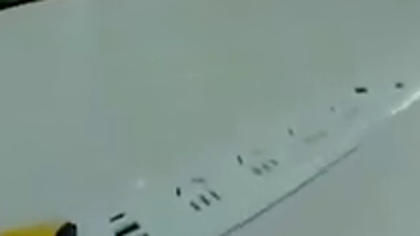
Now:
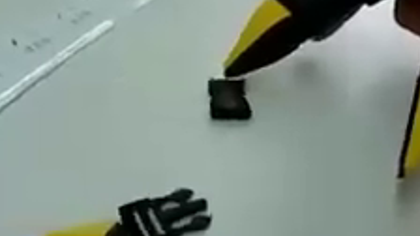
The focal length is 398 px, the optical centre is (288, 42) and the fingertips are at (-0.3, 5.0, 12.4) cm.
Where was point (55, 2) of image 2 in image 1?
[323, 95]
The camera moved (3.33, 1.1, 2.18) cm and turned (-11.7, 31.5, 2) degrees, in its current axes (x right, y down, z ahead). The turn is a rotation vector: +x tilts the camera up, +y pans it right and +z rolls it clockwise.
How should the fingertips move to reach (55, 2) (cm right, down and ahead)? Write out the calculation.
Same point in image 1: (323, 95)
Lens distortion: too large to triangulate
Estimated depth: about 25.2 cm
Right of the camera: about -16.9 cm
Down from the camera: about -2.9 cm
From the fingertips = (right, down, depth) - fingertips = (-16.9, -2.9, 25.2) - (-0.3, 5.0, 12.4) = (-16.6, -7.9, 12.8) cm
Between the fingers? no
